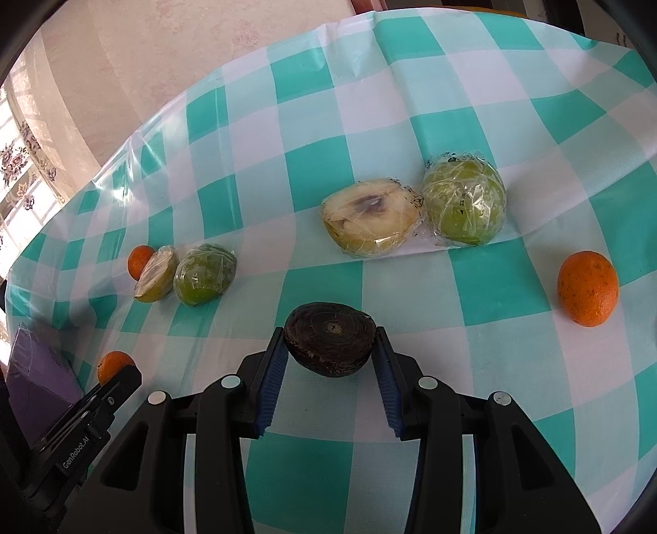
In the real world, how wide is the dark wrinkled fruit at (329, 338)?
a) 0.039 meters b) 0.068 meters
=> a) 0.039 meters
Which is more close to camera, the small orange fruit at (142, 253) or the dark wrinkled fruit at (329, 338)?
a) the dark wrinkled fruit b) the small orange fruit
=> a) the dark wrinkled fruit
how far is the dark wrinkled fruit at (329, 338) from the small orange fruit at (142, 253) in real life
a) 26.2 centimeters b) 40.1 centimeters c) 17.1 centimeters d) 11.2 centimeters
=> a) 26.2 centimeters
